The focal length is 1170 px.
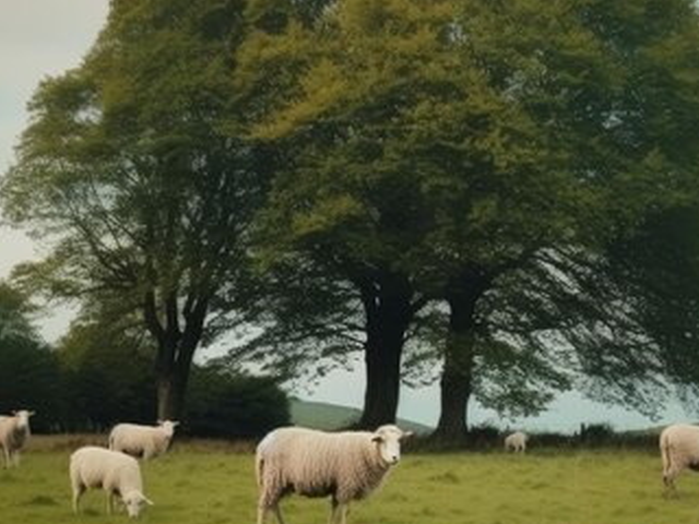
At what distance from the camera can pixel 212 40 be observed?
125 feet

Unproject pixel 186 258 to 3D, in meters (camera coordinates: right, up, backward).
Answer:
(-5.17, 0.11, -37.27)

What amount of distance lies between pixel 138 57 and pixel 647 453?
65.0 feet

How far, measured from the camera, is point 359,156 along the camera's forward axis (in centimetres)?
3180

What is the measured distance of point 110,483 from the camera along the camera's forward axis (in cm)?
1834

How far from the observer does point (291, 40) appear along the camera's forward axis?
111ft

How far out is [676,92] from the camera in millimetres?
33158

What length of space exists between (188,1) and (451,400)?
51.6 ft

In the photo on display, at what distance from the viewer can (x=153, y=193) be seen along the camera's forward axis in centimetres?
3725

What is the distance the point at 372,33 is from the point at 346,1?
1.36m

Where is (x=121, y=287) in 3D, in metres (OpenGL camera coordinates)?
(-7.79, -0.85, -40.08)

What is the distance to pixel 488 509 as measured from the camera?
18.7 m

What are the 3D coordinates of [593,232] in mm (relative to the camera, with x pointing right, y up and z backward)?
(6646, 807, -31816)

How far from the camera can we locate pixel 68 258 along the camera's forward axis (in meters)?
39.7

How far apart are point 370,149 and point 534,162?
15.7ft

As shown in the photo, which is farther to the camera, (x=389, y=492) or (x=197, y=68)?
(x=197, y=68)

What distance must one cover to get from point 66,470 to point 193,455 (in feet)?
16.9

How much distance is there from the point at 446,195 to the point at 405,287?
5762mm

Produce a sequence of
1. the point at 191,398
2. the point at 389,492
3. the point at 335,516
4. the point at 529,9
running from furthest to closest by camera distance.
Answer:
the point at 191,398 → the point at 529,9 → the point at 389,492 → the point at 335,516

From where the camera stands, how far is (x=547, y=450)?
112 feet

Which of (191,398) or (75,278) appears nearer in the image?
(75,278)

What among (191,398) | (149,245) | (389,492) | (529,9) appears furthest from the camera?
(191,398)

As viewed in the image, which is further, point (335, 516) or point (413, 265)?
point (413, 265)
